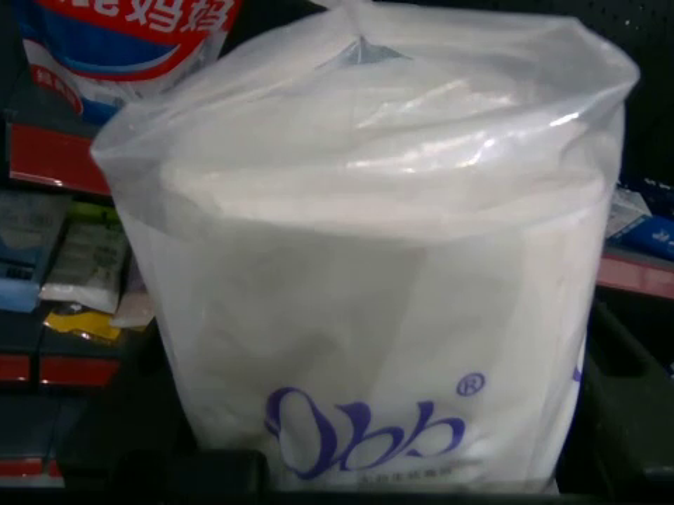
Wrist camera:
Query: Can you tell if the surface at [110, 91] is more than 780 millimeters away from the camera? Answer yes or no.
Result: no
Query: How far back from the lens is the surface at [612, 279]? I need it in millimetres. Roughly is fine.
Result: 575
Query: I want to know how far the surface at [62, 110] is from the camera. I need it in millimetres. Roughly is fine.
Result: 345
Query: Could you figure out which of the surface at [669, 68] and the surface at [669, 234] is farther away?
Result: surface at [669, 68]
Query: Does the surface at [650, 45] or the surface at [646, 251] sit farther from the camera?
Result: surface at [650, 45]
